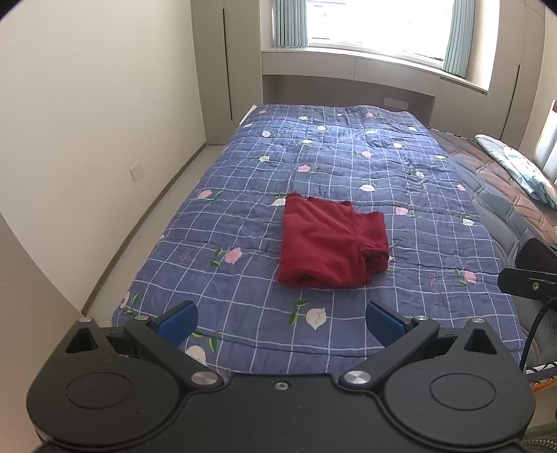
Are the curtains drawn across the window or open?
Open, at the sides

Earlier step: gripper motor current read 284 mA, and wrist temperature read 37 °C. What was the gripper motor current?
284 mA

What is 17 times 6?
102

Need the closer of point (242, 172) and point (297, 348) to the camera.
point (297, 348)

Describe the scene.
A small bedroom is seen from above, with a bed under a blue quilted cover patterned with pale flowers and leaves. A piece of dark red fabric lies on it, and there is a bright window with curtains at the far end. The dark gripper's two fingers show along the bottom edge.

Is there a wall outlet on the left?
Yes, on the left wall.

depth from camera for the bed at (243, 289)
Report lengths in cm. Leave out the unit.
54.5

